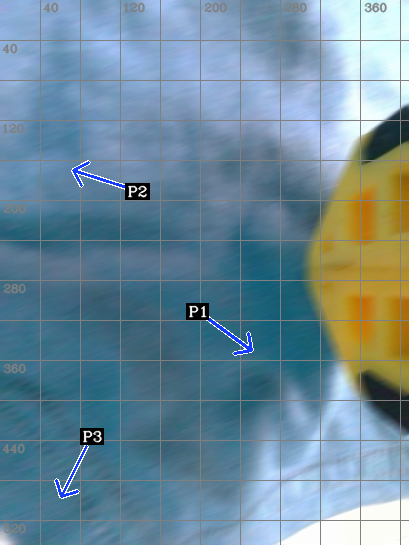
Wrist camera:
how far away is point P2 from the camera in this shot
3.4 inches.
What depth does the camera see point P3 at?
3.2 inches.
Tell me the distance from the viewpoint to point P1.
3.7 inches.
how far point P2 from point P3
3.2 inches.
